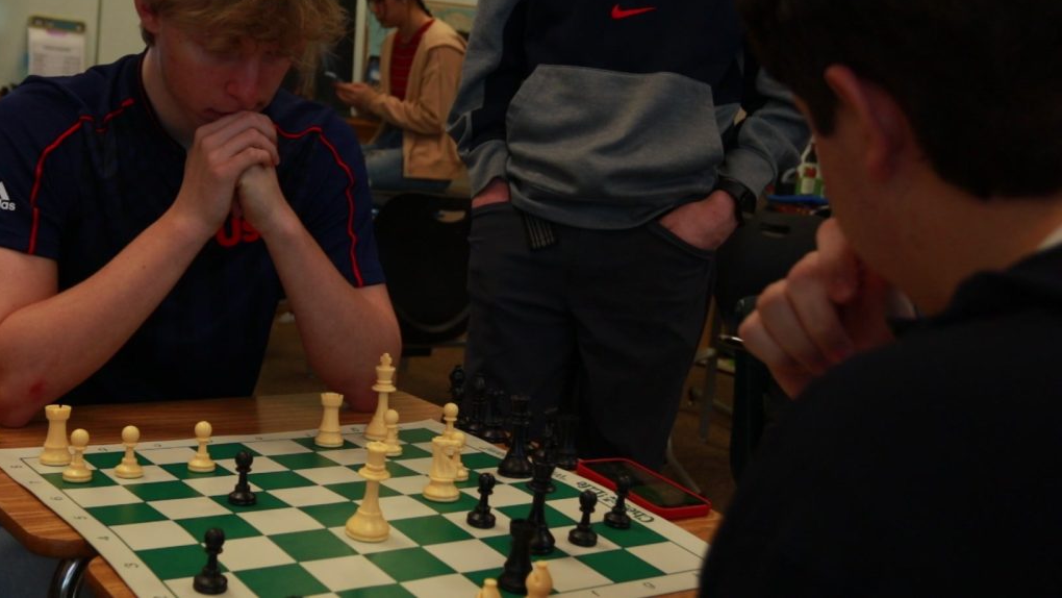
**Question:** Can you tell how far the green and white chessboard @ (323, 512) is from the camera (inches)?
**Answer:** The camera is 68 in from the green and white chessboard @ (323, 512).

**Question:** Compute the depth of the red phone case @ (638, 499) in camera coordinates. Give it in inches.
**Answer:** Approximately 72 in.

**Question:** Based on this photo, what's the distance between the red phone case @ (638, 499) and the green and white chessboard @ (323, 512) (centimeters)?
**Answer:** approx 32 cm

